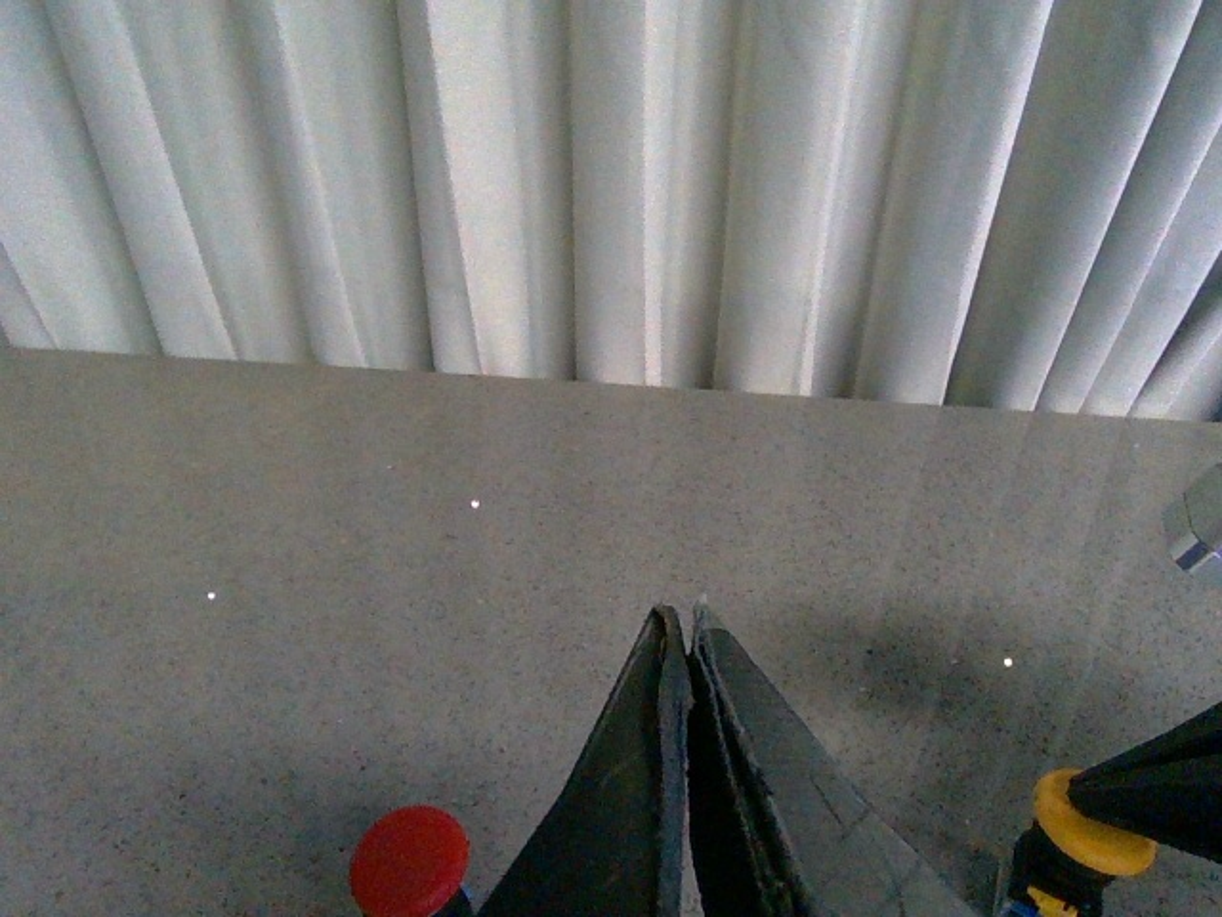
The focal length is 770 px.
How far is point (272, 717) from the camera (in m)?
0.385
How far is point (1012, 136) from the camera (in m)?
0.553
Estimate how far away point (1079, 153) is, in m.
0.558
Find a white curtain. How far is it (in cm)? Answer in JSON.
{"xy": [611, 191], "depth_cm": 61.6}
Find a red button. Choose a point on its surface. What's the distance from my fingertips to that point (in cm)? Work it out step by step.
Where the fingertips would meet: at (677, 630), depth ≈ 10.2 cm
Red button: at (411, 862), depth ≈ 24.3 cm
Ahead = object depth - fingertip depth = 24.3 - 10.2 = 14.1 cm
Right of the fingertips ≈ -7.3 cm
Down from the fingertips ≈ 10.5 cm
Total distance = sqrt(ahead^2 + right^2 + down^2) = sqrt(14.1^2 + (-7.3)^2 + 10.5^2) = 19.0 cm
